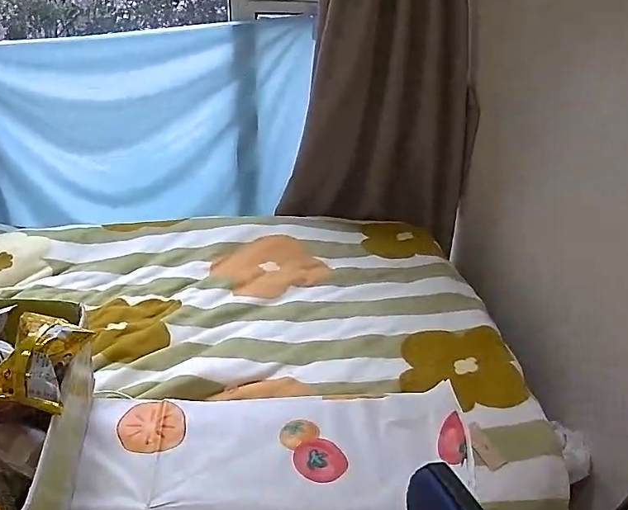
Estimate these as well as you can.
Looking at this photo, what's the depth of point (261, 83), in metres? Return JSON. -> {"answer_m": 1.52}
how much deeper in the frame is point (321, 166) than point (34, 235)
Give it in metres. Return JSON. -> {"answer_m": 0.29}
Which one is less deep in the scene, point (407, 122) or point (622, 305)? Return JSON. -> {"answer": "point (622, 305)"}
Estimate the real-world distance between point (407, 122) and point (622, 305). Give it in metres. Return JSON. -> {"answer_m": 0.89}
Tell me the distance from the viewpoint to point (236, 463). Give it in metres. Return JSON. -> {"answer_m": 0.47}
How far away from the viewer does point (384, 460) sit, in metres? Return JSON. -> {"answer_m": 0.49}
What distance separates point (384, 460) from point (236, 463), in metres? Return JSON. -> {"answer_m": 0.15}
